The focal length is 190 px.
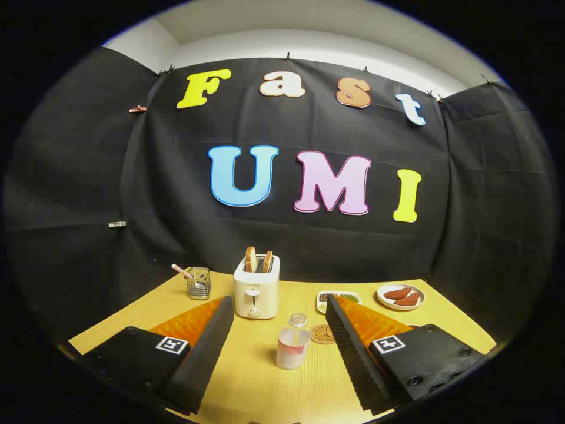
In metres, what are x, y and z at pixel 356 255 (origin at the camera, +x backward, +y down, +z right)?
(-0.853, 0.238, 0.354)

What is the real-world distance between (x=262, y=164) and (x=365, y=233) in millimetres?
596

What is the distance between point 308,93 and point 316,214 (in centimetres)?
72.6

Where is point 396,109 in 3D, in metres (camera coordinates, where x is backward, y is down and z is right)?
(-0.864, -0.728, 0.695)

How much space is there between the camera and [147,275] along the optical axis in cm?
78.2

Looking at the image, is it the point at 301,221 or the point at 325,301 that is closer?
the point at 325,301

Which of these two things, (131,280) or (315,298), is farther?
(131,280)

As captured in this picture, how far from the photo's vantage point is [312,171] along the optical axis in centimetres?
82.7

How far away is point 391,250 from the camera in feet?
2.852

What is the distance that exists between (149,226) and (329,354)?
939 millimetres

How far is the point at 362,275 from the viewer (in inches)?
33.84

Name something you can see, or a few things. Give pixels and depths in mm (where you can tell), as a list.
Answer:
- round brown coaster (322, 333): 401 mm
- round white plate (400, 297): 548 mm
- clear cup (292, 347)
- small glass holder (198, 283)
- small clear bottle (298, 319)
- yellow wooden counter (255, 377)

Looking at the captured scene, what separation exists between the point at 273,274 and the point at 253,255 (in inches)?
4.30

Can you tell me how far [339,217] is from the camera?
0.842m

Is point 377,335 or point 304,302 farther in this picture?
point 304,302

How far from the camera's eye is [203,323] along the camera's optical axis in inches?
3.65

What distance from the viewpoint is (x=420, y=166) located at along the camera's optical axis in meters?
0.874

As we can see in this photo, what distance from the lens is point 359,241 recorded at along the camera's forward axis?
0.853m
